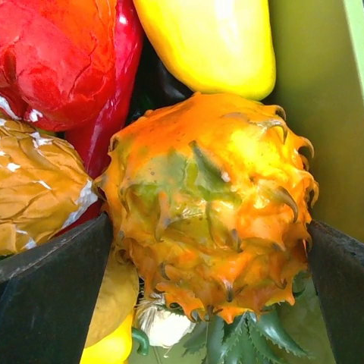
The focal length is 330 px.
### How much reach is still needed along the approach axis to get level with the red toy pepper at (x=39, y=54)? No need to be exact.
0.02 m.

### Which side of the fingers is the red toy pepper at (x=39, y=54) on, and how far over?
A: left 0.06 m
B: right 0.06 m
A: left 0.06 m

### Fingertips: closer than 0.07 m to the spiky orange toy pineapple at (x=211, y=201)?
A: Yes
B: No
A: Yes

